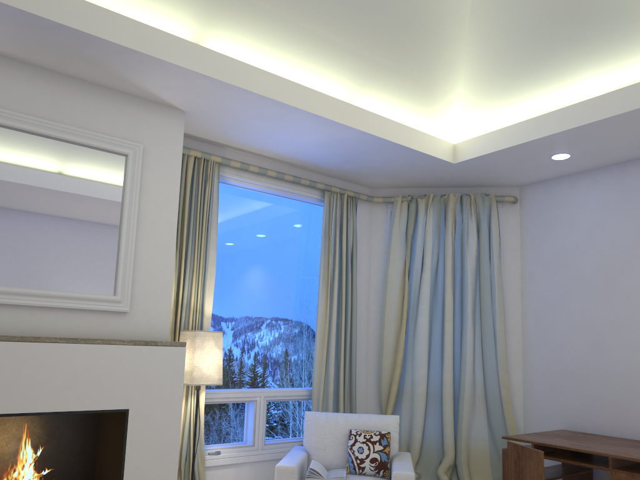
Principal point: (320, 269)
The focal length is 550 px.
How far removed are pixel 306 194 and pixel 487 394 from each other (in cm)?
208

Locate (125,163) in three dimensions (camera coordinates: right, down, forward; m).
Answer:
(-1.07, -0.59, 3.05)

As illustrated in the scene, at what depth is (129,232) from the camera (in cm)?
301

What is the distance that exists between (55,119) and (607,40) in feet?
9.92

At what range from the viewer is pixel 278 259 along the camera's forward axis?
419 cm

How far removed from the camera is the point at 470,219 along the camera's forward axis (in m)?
4.49

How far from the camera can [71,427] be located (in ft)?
10.2

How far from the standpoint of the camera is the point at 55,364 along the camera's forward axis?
8.73ft

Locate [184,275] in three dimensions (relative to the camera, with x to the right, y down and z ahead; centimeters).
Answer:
(-88, 4, 359)

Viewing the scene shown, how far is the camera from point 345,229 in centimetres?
442

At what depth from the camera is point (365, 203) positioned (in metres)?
4.70

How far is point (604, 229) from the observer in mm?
3977

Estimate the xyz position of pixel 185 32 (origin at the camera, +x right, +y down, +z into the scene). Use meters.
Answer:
(-0.71, -1.25, 2.90)

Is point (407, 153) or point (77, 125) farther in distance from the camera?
point (407, 153)

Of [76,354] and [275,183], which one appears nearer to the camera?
[76,354]

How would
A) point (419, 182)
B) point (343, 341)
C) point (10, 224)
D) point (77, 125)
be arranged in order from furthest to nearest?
point (419, 182), point (343, 341), point (77, 125), point (10, 224)

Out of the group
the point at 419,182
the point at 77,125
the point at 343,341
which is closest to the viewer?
the point at 77,125

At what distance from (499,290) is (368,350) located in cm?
115

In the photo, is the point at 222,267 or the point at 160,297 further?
the point at 222,267

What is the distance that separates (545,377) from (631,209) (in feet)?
4.47

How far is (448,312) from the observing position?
438 centimetres

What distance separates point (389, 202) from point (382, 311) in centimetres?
92

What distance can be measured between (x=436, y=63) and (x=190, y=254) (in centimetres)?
202
